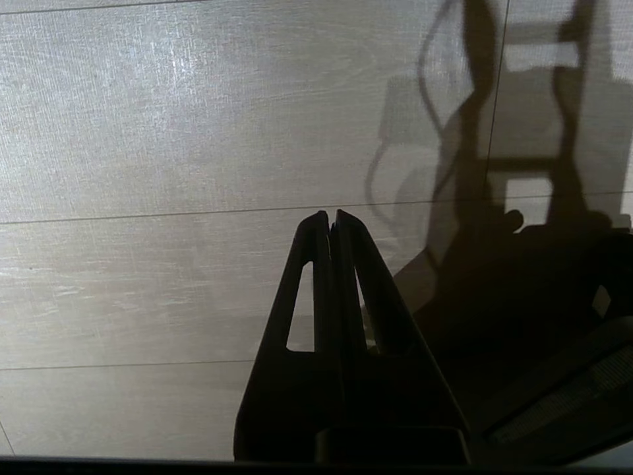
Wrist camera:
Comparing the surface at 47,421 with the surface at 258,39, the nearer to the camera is the surface at 258,39.
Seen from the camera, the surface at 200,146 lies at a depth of 42.1 cm.
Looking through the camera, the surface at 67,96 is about 39.7 cm away.
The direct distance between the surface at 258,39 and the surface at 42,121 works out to 22.4 cm.
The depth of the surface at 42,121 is 40.4 cm.
